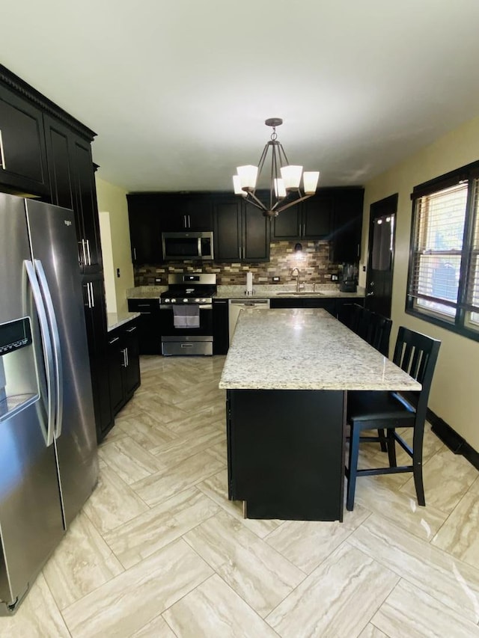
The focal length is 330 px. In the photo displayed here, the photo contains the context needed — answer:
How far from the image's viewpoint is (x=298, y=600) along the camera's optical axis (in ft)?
4.56

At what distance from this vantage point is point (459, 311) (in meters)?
2.51

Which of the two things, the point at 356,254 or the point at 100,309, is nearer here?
the point at 100,309

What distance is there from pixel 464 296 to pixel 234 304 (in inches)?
112

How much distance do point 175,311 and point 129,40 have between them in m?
3.42

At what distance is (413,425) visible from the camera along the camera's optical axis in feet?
6.05

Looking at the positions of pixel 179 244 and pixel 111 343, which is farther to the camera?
pixel 179 244

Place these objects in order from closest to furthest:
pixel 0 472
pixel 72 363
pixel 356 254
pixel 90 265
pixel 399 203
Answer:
pixel 0 472 < pixel 72 363 < pixel 90 265 < pixel 399 203 < pixel 356 254

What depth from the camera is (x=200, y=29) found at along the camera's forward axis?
139cm

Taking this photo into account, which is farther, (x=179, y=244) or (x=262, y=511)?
(x=179, y=244)

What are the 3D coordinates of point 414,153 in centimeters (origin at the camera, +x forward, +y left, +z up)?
(311, -163, 154)

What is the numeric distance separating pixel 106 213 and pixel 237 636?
13.5 feet

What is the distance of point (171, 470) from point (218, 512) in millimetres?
523

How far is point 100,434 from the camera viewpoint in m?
2.54

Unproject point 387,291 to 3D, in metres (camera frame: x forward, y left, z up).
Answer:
(3.79, -1.68, 0.31)

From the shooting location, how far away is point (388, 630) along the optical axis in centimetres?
127

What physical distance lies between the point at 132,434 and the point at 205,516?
43.7 inches

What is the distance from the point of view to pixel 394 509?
1.87 m

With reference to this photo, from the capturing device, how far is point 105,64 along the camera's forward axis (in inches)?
64.2

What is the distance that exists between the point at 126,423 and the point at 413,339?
2343mm

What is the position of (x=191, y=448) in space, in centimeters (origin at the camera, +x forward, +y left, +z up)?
(251, 36, -97)

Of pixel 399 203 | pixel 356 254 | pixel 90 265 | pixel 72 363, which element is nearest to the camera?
pixel 72 363

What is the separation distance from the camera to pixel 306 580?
1479mm
